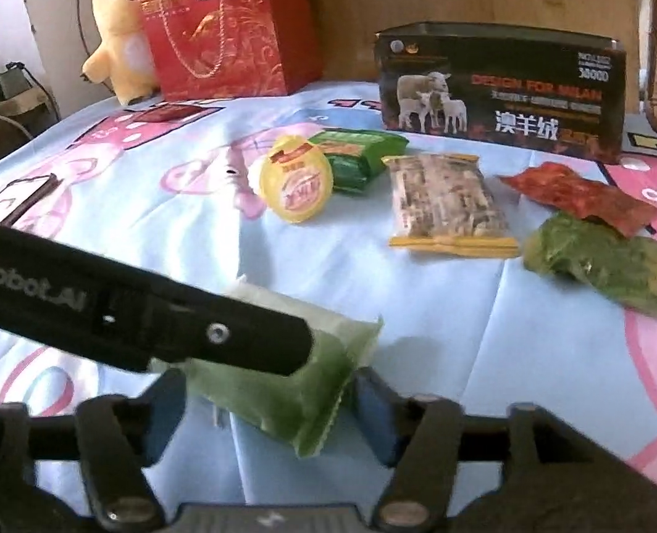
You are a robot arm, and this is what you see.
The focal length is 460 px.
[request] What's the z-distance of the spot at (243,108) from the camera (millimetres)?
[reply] about 494 millimetres
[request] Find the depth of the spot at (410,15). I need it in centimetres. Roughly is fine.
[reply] about 51 centimetres
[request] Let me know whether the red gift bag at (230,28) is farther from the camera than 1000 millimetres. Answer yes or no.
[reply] no
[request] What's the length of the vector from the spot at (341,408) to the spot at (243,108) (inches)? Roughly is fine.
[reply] about 16 inches
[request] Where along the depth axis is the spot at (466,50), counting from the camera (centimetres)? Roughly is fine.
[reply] about 31 centimetres
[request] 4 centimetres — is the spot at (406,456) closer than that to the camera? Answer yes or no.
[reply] no
